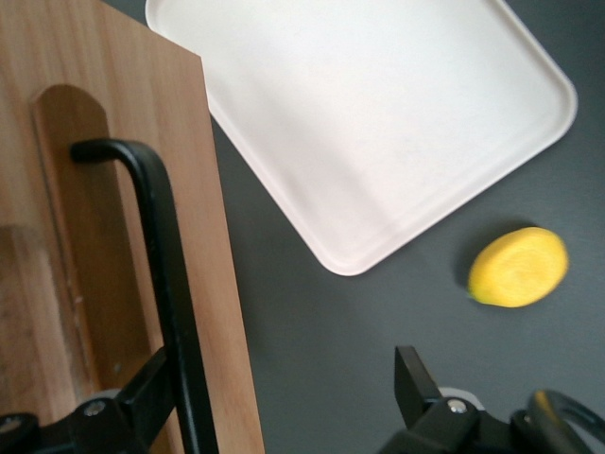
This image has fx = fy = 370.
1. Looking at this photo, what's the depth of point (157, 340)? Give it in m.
0.165 m
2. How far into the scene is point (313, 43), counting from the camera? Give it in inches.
14.2 in
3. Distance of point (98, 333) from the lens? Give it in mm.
135 mm
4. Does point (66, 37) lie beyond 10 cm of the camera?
yes
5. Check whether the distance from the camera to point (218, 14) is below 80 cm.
yes
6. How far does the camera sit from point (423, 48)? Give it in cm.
33.1 cm
